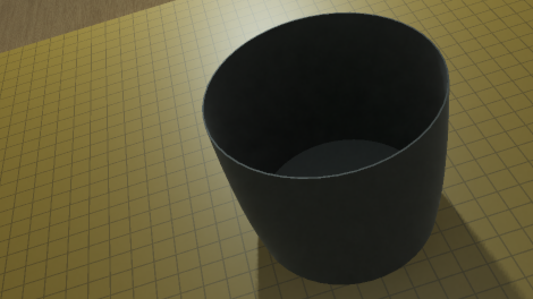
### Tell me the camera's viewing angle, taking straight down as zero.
about 45°

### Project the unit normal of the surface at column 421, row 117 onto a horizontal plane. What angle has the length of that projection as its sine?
about 86°

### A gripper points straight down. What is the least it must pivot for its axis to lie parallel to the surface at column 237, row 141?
about 3°

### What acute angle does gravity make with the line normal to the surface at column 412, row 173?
about 89°

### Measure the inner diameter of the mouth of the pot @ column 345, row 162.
about 18 centimeters

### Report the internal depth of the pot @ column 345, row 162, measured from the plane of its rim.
about 15 centimeters

